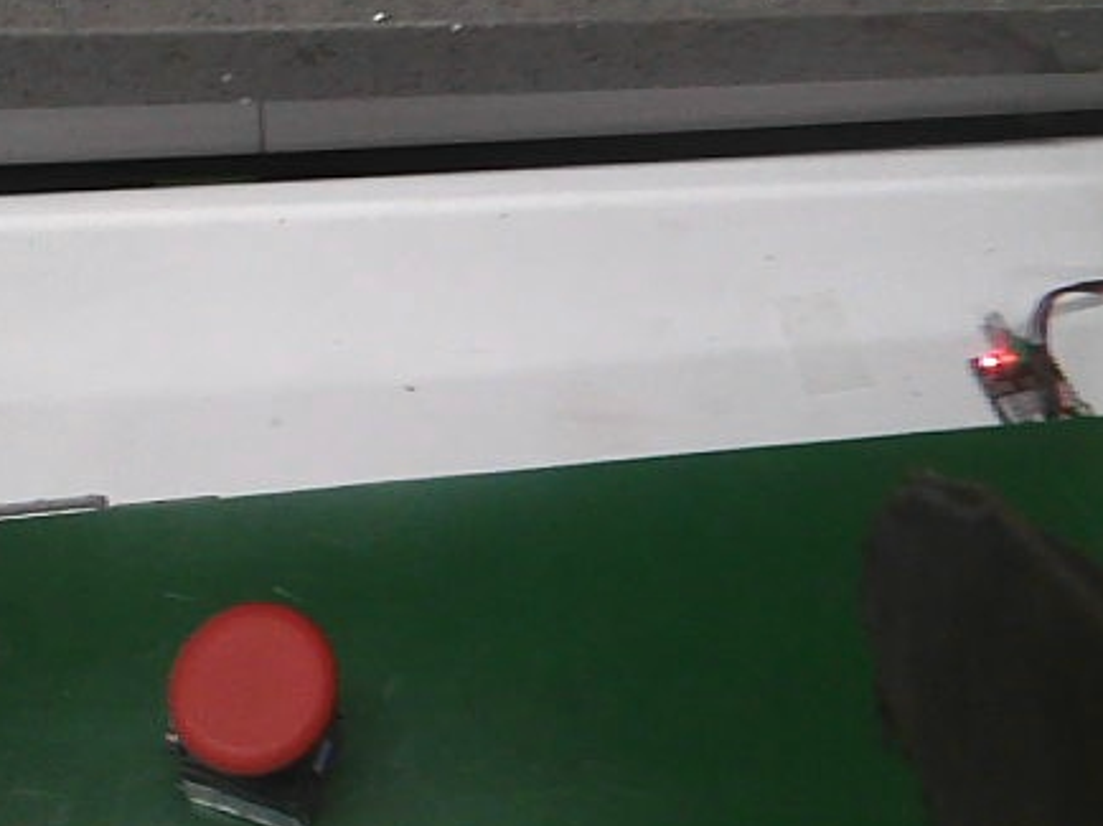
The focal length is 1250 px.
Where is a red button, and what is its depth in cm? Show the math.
Pixel: (257, 674)
Edges: (252, 603), (252, 773)
Size in pixels = 773 - 603 = 170 px
Physical size ≈ 3.9 cm
Depth = focal length * physical size / size in pixels = 1250 * 3.9 / 170 = 28.7 cm
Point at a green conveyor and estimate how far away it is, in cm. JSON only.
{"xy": [613, 733], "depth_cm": 35.8}
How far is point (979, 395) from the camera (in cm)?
50.8
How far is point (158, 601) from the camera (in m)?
0.37
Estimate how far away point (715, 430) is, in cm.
49.3
